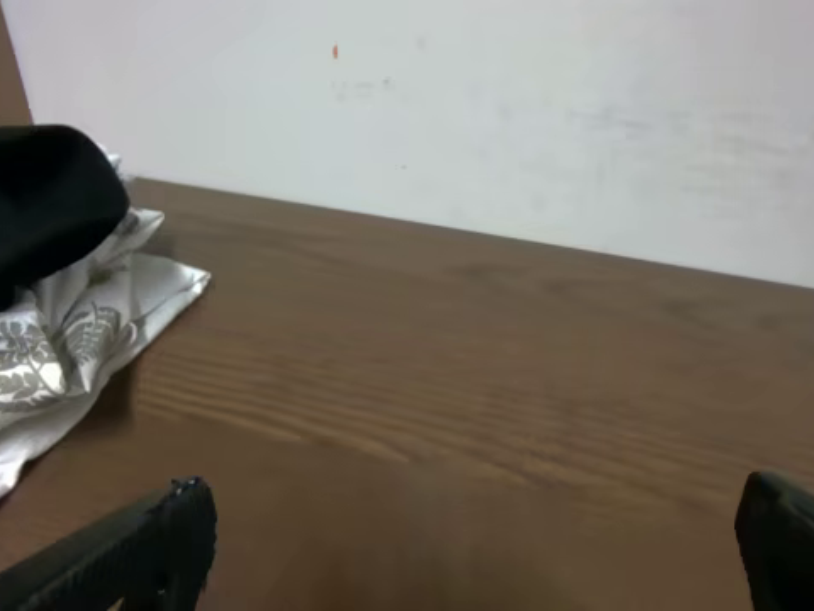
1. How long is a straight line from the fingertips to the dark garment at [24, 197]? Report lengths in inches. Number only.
12.1
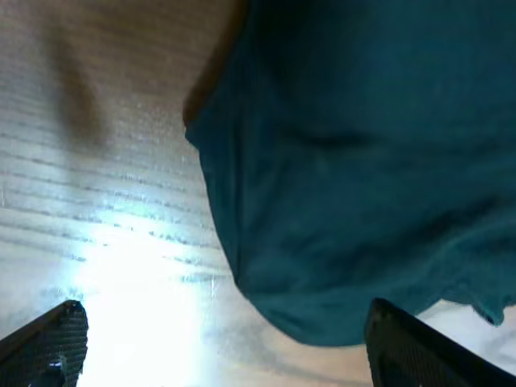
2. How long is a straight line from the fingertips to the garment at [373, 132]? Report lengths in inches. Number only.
4.9
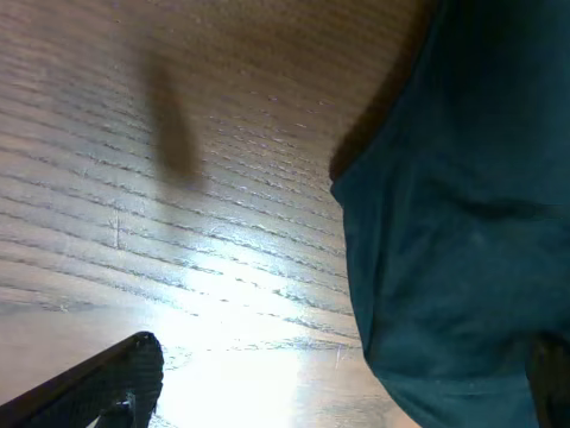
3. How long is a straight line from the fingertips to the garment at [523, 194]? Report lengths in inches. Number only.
4.5
